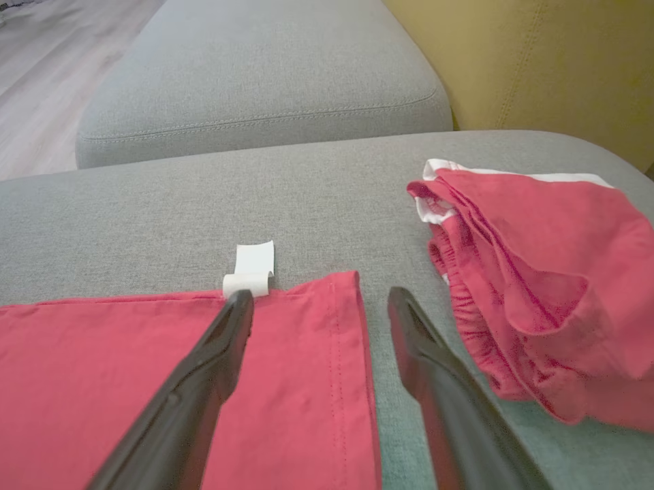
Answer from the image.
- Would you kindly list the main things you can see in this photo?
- I can see two pieces of red fabric, grey and yellow upholstered furniture, part of the floor, and two dark gripper fingers.
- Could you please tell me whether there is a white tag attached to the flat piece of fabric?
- Yes, a white tag is attached along its upper edge.
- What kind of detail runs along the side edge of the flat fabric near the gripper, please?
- A line of stitching
- How far away does the red hem at (315, 380) sit from the point where this was shot? A rough figure will do.
- 160 millimetres
- Kindly provide the distance between the red hem at (315, 380) and the yellow backrest at (559, 60). A rough figure will do.
- 452 millimetres
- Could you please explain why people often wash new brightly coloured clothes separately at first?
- The dye may run and stain other clothes in the wash.
